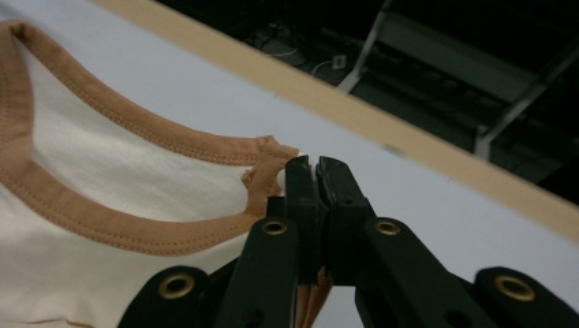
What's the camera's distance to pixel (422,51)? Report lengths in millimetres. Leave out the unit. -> 1437
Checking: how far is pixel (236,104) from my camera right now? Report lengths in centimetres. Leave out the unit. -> 30.3
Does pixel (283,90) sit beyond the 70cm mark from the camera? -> No.
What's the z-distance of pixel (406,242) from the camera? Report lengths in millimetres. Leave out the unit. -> 67
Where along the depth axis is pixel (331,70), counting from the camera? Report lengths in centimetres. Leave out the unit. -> 160.3
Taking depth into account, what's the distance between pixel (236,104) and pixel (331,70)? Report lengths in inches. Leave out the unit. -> 55.2
